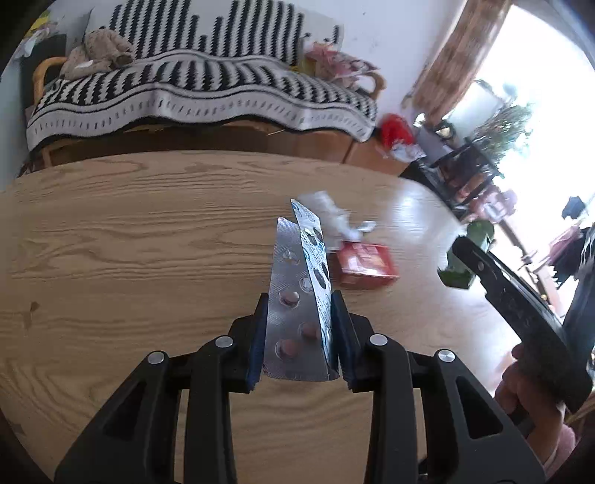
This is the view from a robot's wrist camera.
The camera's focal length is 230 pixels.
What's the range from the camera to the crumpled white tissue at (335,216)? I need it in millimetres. Close to 291 millimetres.
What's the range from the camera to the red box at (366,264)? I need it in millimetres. Close to 278 millimetres.
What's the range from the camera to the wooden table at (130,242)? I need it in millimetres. Close to 215 millimetres.
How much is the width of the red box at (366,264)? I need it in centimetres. Just about 6.2 centimetres.
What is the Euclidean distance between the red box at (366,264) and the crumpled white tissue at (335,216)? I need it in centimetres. Looks like 7.4 centimetres.
